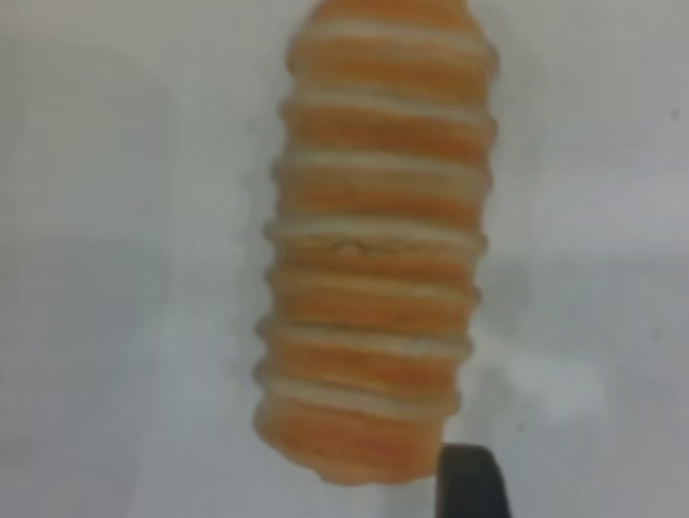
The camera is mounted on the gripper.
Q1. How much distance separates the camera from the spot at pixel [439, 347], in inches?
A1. About 9.2 inches.

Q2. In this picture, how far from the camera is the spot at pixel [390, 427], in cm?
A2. About 22.6 centimetres.

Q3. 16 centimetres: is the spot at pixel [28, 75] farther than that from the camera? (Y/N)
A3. Y.

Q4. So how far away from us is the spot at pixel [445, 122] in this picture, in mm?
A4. About 236 millimetres.

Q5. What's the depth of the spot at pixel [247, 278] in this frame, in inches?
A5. About 10.8 inches.

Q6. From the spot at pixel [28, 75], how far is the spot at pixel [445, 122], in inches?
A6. About 5.8 inches.

